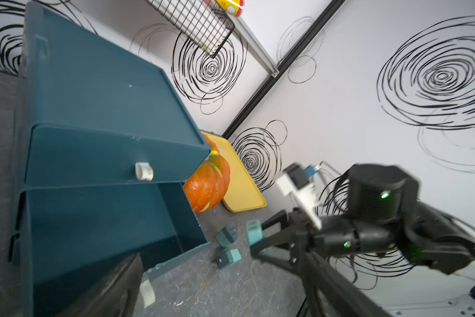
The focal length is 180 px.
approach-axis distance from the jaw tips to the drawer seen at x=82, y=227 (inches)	4
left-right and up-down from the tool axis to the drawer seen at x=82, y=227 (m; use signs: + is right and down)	-0.17, 0.08
